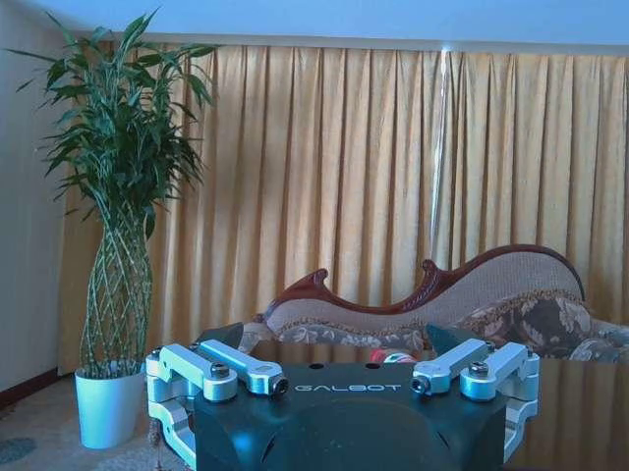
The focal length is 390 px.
[request] Range to the spot at pixel (x=519, y=51)? Roughly is fine.
[reply] 2.5 m.
[request] Quick one: the spot at pixel (x=225, y=259) nearer the lens than the spot at pixel (x=504, y=20)?
[reply] No.
[request] At what distance from the camera does the spot at pixel (x=228, y=167) appear? Roughly is fine.
[reply] 2.6 m.
[request] What depth would a depth sensor at the camera report for the spot at pixel (x=474, y=155)? Roughly is fine.
[reply] 2.6 m.
[request] What distance is the spot at pixel (x=51, y=342) from the camera at? Roughly is fine.
[reply] 2.6 m.
[request] Tell me how far it is between the spot at pixel (x=225, y=259) and the spot at pixel (x=504, y=20). Roughly is fine.
[reply] 2.2 m.
[request] what depth is the spot at pixel (x=536, y=238) at
Roughly is fine.
[reply] 2.5 m.
